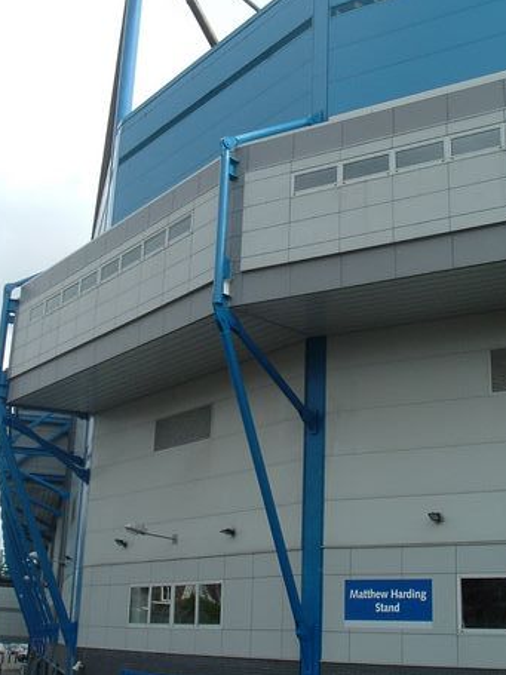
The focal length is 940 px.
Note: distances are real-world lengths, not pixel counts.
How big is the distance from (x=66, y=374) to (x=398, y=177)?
35.5 ft

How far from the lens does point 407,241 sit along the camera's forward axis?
16.9m

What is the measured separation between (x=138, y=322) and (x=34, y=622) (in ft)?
47.8

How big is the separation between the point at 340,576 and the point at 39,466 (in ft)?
73.9

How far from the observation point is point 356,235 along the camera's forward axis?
689 inches

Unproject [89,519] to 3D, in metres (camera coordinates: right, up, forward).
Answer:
(-4.58, -5.11, 26.36)

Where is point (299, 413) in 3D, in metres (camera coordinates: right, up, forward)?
(0.94, -1.56, 19.46)

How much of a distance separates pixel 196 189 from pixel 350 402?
5845mm

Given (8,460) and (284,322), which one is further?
(8,460)

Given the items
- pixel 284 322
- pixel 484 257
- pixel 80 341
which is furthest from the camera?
pixel 80 341

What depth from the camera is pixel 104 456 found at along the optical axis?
26.5m

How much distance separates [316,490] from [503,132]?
7.65m

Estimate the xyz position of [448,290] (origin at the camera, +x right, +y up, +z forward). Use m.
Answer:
(3.57, 0.87, 17.23)

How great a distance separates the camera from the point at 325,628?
17.9 metres

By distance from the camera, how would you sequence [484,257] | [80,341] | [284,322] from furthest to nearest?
[80,341] > [284,322] > [484,257]

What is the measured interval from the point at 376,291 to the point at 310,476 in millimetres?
4066

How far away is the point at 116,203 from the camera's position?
2909 centimetres

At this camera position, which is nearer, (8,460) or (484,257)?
(484,257)

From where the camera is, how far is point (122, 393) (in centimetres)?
2525

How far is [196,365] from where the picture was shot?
2244 cm

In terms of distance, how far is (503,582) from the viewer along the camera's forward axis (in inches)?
645

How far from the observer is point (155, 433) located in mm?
24457

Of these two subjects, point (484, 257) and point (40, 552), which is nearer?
point (484, 257)
